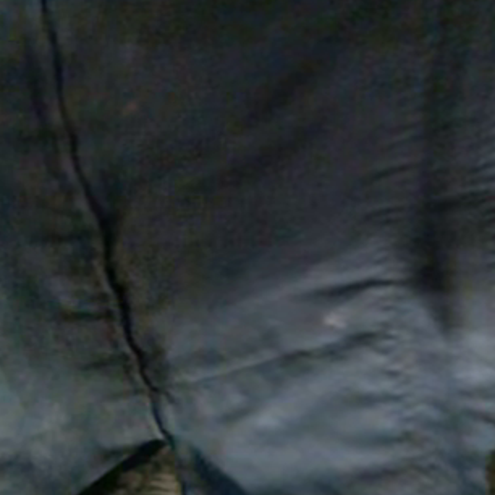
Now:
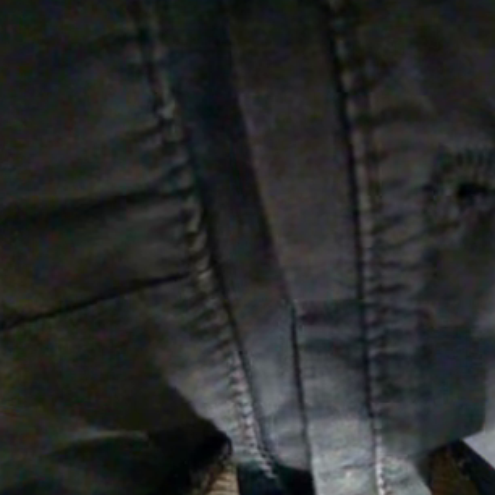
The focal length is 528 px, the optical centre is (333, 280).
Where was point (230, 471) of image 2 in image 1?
on the gripper
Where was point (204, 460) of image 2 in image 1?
on the gripper
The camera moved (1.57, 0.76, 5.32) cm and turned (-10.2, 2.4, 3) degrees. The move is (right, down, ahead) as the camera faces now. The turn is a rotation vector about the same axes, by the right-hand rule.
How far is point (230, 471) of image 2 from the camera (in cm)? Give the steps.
Same point in image 1: it moves with the camera, so can't triangulate
Depth: about 9.3 cm
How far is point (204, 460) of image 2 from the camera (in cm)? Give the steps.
Same point in image 1: it moves with the camera, so can't triangulate
Depth: about 8.3 cm
